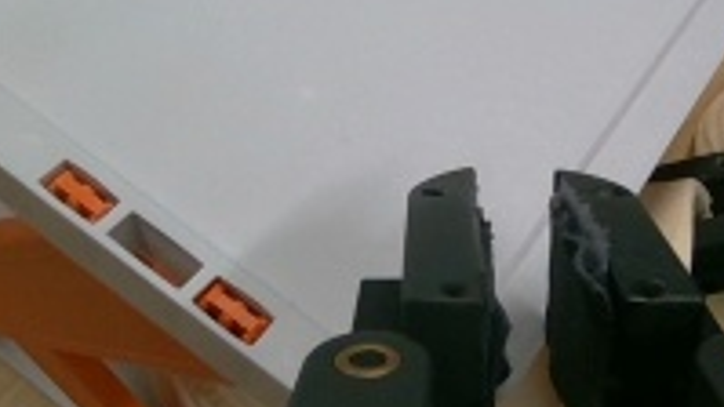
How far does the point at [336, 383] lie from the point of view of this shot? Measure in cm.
6.9
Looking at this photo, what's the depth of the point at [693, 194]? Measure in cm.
21.4
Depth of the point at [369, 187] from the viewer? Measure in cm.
12.0
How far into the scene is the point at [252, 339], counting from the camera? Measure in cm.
10.3
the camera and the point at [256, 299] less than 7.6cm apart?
nope
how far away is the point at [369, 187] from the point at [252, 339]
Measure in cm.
3.1
